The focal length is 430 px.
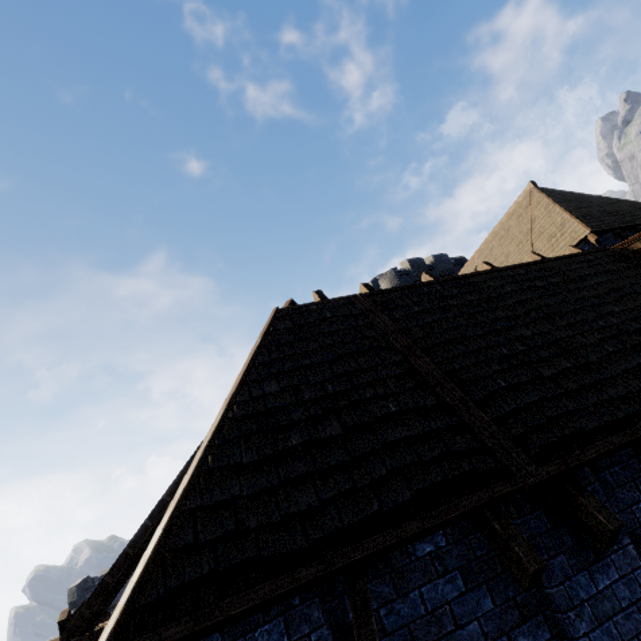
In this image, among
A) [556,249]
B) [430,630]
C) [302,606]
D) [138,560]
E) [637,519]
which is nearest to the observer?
[302,606]

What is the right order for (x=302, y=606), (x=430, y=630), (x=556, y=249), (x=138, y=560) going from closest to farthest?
1. (x=302, y=606)
2. (x=430, y=630)
3. (x=138, y=560)
4. (x=556, y=249)

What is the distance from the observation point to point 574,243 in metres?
15.4

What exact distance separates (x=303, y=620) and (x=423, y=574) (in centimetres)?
110

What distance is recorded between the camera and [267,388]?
16.4ft

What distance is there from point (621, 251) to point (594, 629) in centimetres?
727

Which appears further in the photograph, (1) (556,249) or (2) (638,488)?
(1) (556,249)

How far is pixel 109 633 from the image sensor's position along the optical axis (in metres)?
2.98

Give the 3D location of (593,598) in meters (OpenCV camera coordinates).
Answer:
(2.38, 2.38, 3.78)

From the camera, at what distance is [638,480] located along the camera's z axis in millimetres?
4584

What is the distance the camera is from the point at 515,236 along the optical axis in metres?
21.0

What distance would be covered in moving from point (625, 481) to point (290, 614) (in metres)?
3.70

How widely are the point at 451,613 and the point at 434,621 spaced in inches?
6.7

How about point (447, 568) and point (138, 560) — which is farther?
point (138, 560)

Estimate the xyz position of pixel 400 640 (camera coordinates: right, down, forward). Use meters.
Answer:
(0.66, 2.51, 3.63)

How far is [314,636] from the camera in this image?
3389 millimetres

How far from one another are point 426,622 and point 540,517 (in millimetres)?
1371

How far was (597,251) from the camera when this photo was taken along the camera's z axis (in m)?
8.34

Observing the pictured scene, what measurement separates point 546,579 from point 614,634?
64 centimetres

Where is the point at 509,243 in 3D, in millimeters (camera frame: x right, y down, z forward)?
(9957, -4144, 21467)

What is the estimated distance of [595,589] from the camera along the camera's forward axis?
382cm

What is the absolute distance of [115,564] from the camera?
5881mm

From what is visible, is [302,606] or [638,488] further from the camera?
[638,488]
